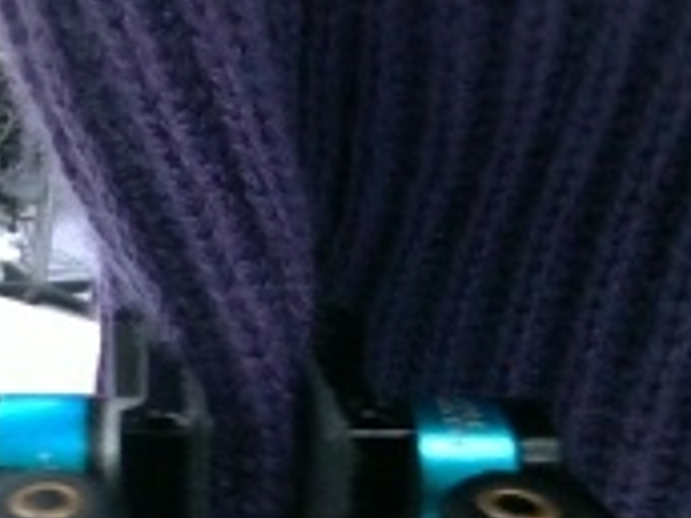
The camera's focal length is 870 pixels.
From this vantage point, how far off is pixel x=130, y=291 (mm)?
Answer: Roughly 91 millimetres from the viewpoint.
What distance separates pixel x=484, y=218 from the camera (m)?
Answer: Roughly 0.138 metres.
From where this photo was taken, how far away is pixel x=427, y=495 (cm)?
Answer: 8.3 centimetres or so.
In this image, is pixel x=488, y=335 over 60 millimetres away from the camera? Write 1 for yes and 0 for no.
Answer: 1
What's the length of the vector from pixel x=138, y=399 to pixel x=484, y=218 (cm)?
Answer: ~6.9 centimetres
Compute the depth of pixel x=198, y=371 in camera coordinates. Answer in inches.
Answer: It's 3.6 inches away.
